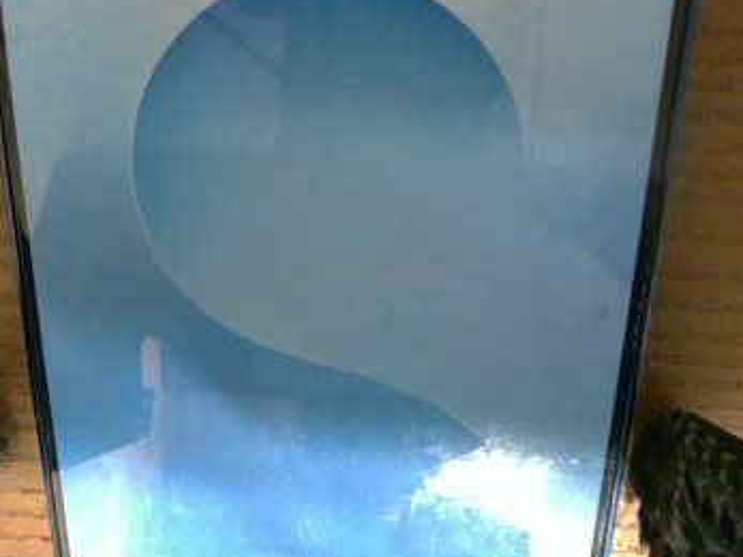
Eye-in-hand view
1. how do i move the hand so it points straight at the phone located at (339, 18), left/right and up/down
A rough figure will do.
right by 0.00 m / up by 0.06 m
